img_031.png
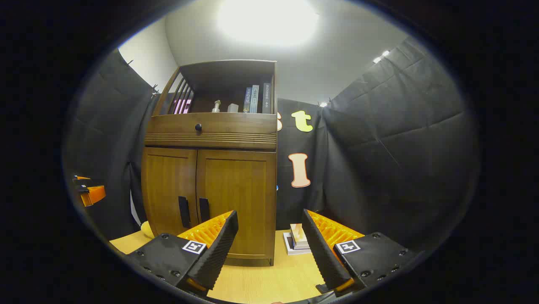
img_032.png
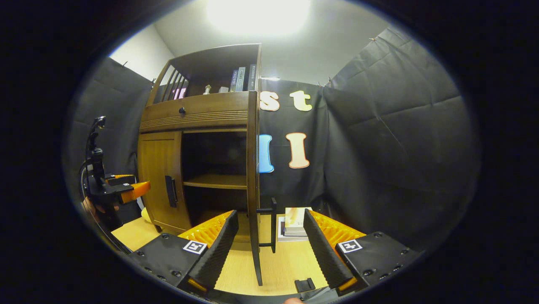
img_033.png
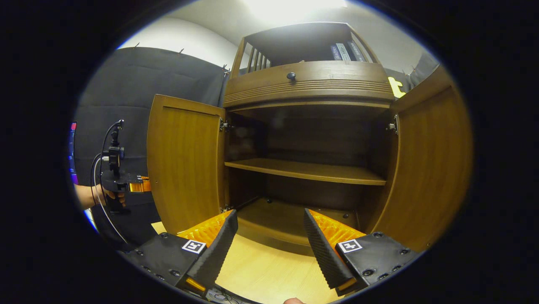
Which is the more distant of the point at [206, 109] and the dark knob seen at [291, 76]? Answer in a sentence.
Of the point at [206, 109] and the dark knob seen at [291, 76], the camera is farther from the point at [206, 109].

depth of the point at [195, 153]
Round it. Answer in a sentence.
The estimated depth of the point at [195, 153] from the camera is 15 inches.

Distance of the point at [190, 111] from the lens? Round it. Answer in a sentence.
Seen from the camera, the point at [190, 111] lies at a depth of 14 inches.

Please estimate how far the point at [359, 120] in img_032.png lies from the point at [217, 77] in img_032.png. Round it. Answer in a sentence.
The direct distance between the point at [359, 120] in img_032.png and the point at [217, 77] in img_032.png works out to 40 inches.

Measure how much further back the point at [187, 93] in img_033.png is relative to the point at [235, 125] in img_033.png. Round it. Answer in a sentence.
Seen from the camera, the point at [187, 93] in img_033.png lies further off than the point at [235, 125] in img_033.png by about 16 inches.

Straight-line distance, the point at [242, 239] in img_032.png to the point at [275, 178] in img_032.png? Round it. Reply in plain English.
Straight-line distance, the point at [242, 239] in img_032.png to the point at [275, 178] in img_032.png: 24 inches.

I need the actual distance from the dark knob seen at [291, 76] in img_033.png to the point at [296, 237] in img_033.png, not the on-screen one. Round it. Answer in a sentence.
Taking depth into account, the dark knob seen at [291, 76] in img_033.png and the point at [296, 237] in img_033.png are 23 inches apart.

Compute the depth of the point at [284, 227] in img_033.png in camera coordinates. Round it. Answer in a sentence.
The depth at the point at [284, 227] in img_033.png is 18 inches.

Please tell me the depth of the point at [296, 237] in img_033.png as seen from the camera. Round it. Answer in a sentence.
The camera sees the point at [296, 237] in img_033.png at a depth of 15 inches.

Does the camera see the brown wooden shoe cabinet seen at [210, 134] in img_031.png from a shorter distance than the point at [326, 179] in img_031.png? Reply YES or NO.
YES

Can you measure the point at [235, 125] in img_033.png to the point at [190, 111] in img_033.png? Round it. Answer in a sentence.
In the real scene, the point at [235, 125] in img_033.png and the point at [190, 111] in img_033.png are separated by 8 inches, point to point.

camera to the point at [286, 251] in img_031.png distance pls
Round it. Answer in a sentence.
The point at [286, 251] in img_031.png has a depth from the camera of 21 inches.

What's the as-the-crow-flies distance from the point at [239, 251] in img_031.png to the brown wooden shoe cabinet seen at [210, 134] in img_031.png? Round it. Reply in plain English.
Straight-line distance, the point at [239, 251] in img_031.png to the brown wooden shoe cabinet seen at [210, 134] in img_031.png: 20 inches.

